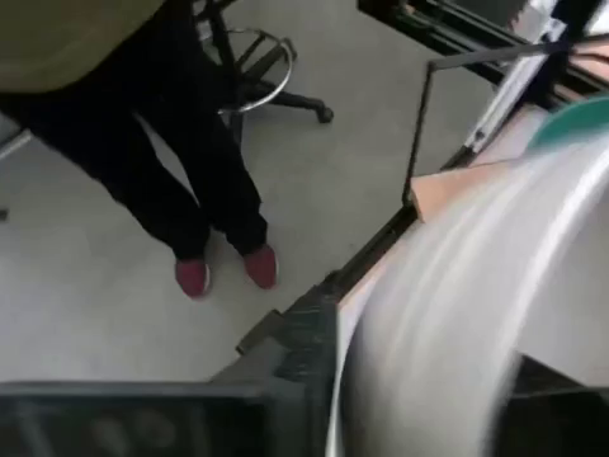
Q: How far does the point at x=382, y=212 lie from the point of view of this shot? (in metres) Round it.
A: 1.4
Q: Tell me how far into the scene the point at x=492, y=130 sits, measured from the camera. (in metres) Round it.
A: 0.5
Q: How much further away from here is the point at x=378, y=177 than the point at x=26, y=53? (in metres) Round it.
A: 1.0
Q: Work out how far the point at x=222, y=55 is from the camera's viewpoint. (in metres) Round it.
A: 1.5
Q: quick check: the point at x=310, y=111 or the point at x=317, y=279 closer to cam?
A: point at x=317, y=279
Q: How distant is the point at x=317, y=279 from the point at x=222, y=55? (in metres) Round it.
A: 0.9
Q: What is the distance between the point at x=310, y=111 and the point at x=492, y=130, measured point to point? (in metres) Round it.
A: 1.3
